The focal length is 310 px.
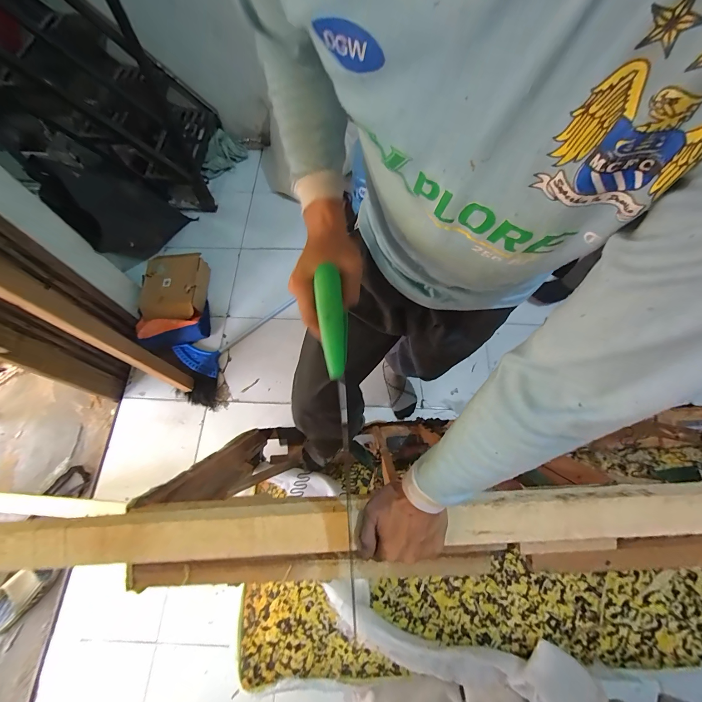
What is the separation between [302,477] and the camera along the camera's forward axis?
971 millimetres

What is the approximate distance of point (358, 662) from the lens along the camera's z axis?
82.9 centimetres

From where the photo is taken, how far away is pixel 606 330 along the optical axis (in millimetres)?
201

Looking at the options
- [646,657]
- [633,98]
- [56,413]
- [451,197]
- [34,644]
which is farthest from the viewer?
[56,413]

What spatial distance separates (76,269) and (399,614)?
5.549 feet

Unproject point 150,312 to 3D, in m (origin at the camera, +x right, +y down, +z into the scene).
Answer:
(-0.822, -0.157, 1.265)

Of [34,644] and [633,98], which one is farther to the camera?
[34,644]

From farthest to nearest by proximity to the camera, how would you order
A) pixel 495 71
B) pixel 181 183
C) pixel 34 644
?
pixel 181 183, pixel 34 644, pixel 495 71

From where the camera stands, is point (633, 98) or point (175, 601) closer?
point (633, 98)

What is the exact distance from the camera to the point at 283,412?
1.233 metres

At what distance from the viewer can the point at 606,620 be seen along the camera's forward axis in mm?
846

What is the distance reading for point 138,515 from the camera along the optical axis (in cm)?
45.8

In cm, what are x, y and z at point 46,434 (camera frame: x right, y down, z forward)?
(-116.5, 32.1, 118.5)

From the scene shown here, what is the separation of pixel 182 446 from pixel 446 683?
108.3cm

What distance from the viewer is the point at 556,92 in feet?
0.491

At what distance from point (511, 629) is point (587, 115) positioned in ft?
3.845

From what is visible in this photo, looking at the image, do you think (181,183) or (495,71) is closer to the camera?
(495,71)

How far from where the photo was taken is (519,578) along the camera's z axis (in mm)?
881

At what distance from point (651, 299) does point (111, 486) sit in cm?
146.2

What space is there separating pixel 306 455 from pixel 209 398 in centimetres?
49.6

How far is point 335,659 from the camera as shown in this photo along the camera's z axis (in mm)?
829

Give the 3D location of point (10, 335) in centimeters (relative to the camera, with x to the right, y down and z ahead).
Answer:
(-86.7, -4.0, 78.7)

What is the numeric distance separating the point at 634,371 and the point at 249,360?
1.262 m
